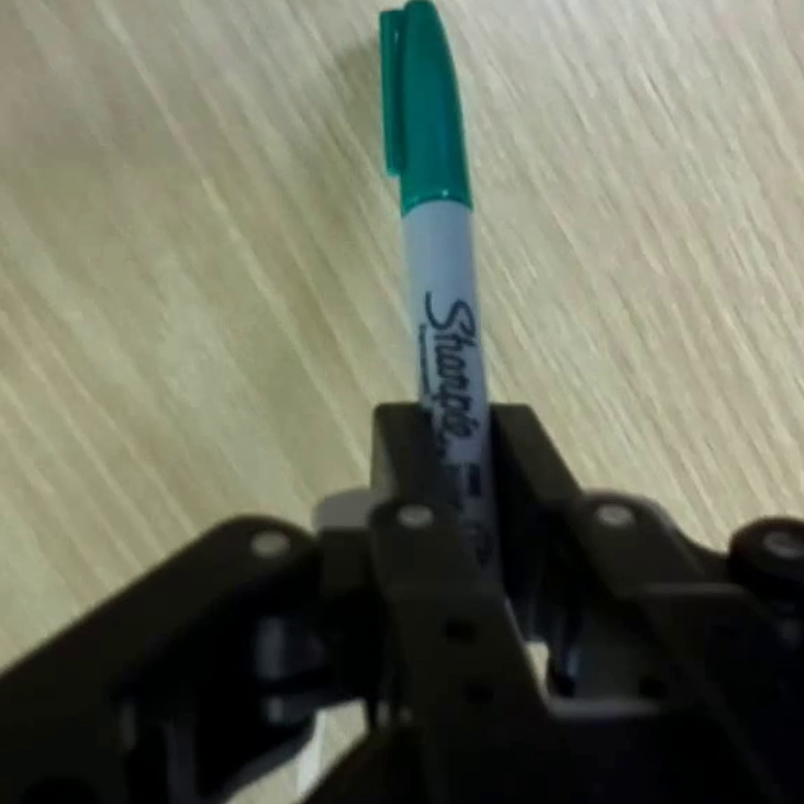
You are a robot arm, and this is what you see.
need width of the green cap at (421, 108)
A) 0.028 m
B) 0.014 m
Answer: B
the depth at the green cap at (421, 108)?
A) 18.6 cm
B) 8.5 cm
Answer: A
